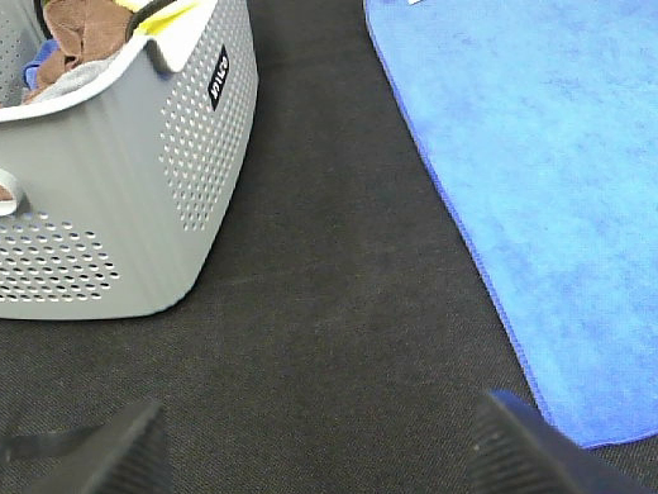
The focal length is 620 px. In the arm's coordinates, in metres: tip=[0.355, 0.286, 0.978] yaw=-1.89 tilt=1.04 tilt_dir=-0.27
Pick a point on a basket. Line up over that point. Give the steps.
Basket: at (101, 214)
Where the gripper would land: below the image
Gap right in the image ≈ -0.130 m
Gap up in the image ≈ 0.206 m
Image right, in the arm's axes = (cos(yaw), sin(yaw)) = (cos(-1.89), sin(-1.89)) = (-0.314, -0.949)
Image up, in the arm's axes = (-sin(yaw), cos(yaw)) = (0.949, -0.314)
Move = gap right × image right + gap up × image up = -0.130 × (-0.314, -0.949) + 0.206 × (0.949, -0.314) = (0.236, 0.059) m
New position = tip + move = (0.355, 0.286) + (0.236, 0.059) = (0.591, 0.345) m
Length of the move = √(0.236² + 0.059²) = 0.243 m
Lined up before the move (within 0.02 m)? 0.243 ≥ 0.02, so no
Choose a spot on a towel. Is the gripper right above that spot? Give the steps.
Towel: at (594, 189)
Where the gripper would land: below the image
Gap right in the image ≈ 0.206 m
Gap up in the image ≈ 0.307 m
Image right, in the arm's axes = (cos(yaw), sin(yaw)) = (cos(-1.89), sin(-1.89)) = (-0.314, -0.949)
Image up, in the arm's axes = (-sin(yaw), cos(yaw)) = (0.949, -0.314)
Move = gap right × image right + gap up × image up = 0.206 × (-0.314, -0.949) + 0.307 × (0.949, -0.314) = (0.227, -0.292) m
New position = tip + move = (0.355, 0.286) + (0.227, -0.292) = (0.582, -0.006) m
Length of the move = √(0.227² + (-0.292)²) = 0.370 m
Lined up (within 0.02 m)? 0.370 ≥ 0.02, so no
